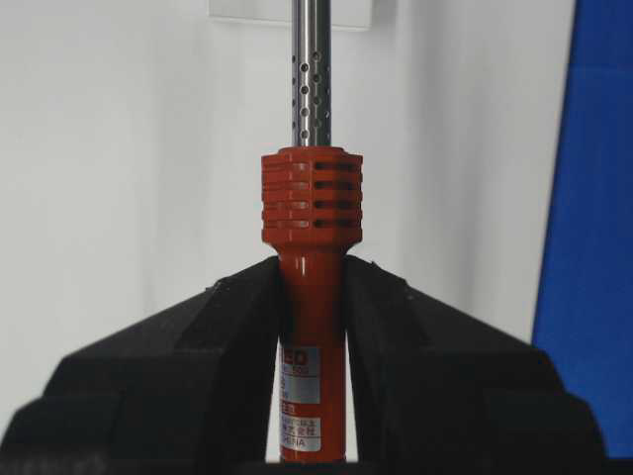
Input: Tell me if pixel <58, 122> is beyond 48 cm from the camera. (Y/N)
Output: N
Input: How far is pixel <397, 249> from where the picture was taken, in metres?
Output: 0.263
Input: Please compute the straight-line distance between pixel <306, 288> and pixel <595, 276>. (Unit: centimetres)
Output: 19.3
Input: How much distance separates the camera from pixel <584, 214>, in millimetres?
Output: 285
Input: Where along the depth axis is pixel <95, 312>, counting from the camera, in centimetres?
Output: 24.6
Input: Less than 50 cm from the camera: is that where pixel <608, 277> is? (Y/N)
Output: Y
